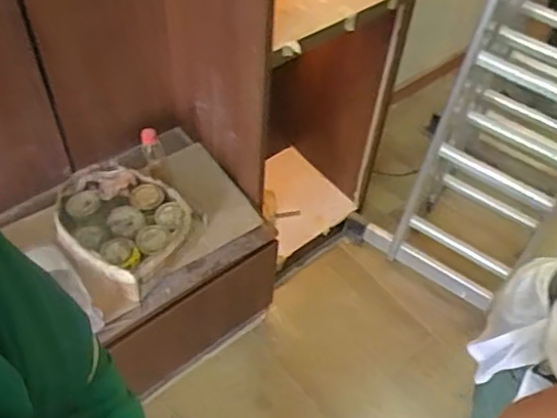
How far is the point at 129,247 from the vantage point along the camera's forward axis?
4.145 feet

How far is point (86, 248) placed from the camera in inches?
48.61

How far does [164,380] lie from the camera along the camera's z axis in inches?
60.52

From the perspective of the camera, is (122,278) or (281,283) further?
(281,283)

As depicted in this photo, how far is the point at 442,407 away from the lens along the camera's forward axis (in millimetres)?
1625

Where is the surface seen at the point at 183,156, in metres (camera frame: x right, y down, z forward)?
(-0.233, -0.130, 1.497)

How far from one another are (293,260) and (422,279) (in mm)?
393

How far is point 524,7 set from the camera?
4.864 ft

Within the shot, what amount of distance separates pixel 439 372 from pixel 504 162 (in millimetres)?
743

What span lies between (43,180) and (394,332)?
104.6cm

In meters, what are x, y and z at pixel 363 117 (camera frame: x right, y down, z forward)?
(0.251, -0.269, 1.764)

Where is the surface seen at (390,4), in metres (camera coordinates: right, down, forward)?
(0.243, -0.443, 1.303)

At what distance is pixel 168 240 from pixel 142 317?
0.172 m

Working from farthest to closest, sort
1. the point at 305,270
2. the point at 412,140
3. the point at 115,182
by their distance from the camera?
1. the point at 412,140
2. the point at 305,270
3. the point at 115,182

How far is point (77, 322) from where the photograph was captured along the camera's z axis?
0.411m

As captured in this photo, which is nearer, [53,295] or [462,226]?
[53,295]

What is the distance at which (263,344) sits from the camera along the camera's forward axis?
1.720 meters

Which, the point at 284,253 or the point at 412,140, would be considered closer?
the point at 284,253

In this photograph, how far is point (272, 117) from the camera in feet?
6.288

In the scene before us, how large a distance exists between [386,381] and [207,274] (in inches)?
26.23

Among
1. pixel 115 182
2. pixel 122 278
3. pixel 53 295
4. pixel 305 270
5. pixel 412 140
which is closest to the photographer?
pixel 53 295

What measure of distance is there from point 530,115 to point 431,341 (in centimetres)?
73.8

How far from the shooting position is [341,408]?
166.3 centimetres
